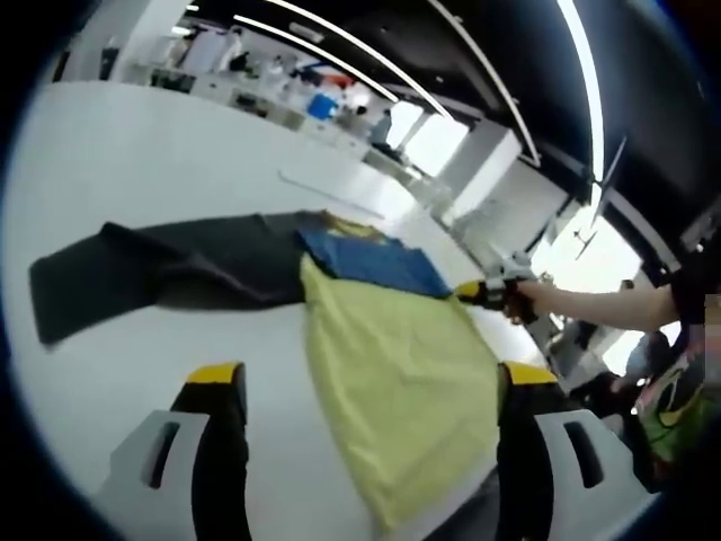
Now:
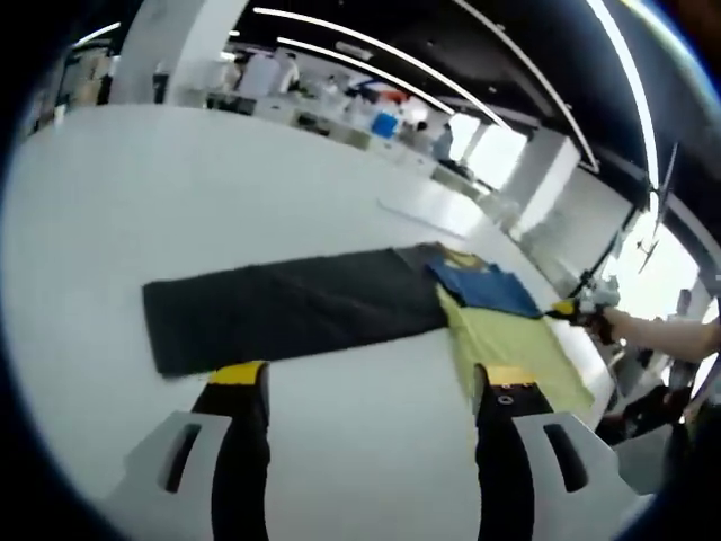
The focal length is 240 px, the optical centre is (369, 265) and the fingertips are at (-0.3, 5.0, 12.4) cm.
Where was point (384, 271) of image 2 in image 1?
[242, 236]
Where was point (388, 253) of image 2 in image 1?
[253, 218]
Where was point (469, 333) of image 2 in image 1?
[327, 307]
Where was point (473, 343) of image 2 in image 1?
[332, 319]
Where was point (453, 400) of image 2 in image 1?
[302, 380]
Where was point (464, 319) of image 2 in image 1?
[324, 292]
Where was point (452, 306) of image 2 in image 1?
[314, 277]
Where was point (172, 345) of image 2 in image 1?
[57, 315]
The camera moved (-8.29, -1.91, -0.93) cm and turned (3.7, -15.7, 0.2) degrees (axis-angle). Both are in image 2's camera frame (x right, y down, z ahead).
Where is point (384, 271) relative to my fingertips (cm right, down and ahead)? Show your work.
In image 1: (242, 236)
Lens distortion: too large to triangulate
Depth ≈ 30.3 cm
Right of the camera = (x - centre x) × depth / focal length = (384 - 369) × 30.3 / 240 = 1.9 cm
Down from the camera = (y - centre y) × depth / focal length = (271 - 265) × 30.3 / 240 = 0.8 cm
Offset = (right, down, depth) - fingertips = (1.9, 0.8, 30.3) - (-0.3, 5.0, 12.4) = (2.2, -4.2, 17.9) cm
If I closed now, would that point be between the fingertips? no
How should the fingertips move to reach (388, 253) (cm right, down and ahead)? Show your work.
In image 1: (253, 218)
Lens distortion: too large to triangulate
Depth ≈ 34.4 cm
Right of the camera = (x - centre x) × depth / focal length = (388 - 369) × 34.4 / 240 = 2.7 cm
Down from the camera = (y - centre y) × depth / focal length = (253 - 265) × 34.4 / 240 = -1.7 cm
Offset = (right, down, depth) - fingertips = (2.7, -1.7, 34.4) - (-0.3, 5.0, 12.4) = (3.0, -6.7, 22.0) cm
If I closed now, would that point be between the fingertips? no
